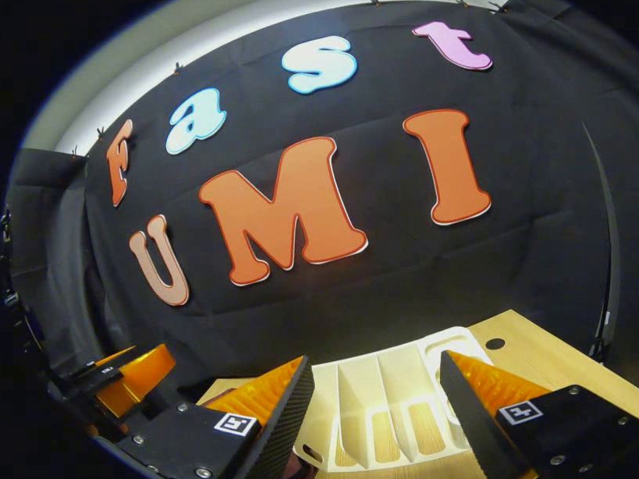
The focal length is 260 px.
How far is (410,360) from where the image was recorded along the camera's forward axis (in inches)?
14.75

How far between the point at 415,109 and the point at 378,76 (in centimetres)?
14.6

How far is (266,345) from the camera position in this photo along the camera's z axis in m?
0.639

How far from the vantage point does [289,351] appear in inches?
25.07

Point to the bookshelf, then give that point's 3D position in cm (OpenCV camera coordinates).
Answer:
(394, 410), at (13.1, 38.6, 37.5)

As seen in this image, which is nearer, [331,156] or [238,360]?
[331,156]

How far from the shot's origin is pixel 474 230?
0.513 meters

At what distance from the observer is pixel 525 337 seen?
0.435 meters

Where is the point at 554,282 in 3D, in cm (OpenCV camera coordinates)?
(69.5, 13.8, 50.0)

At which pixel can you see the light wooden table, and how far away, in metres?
(550, 363), 0.298 metres

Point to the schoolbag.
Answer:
(296, 471)

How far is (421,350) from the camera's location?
35.6 cm

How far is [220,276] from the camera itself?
604 millimetres

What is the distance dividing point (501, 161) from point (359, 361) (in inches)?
23.90

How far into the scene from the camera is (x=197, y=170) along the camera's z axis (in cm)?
57.1

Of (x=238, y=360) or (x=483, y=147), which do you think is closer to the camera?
(x=483, y=147)

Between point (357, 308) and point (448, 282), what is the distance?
0.773 feet

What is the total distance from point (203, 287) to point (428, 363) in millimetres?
570

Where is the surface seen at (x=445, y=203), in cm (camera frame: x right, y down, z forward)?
(27.5, -9.5, 50.2)
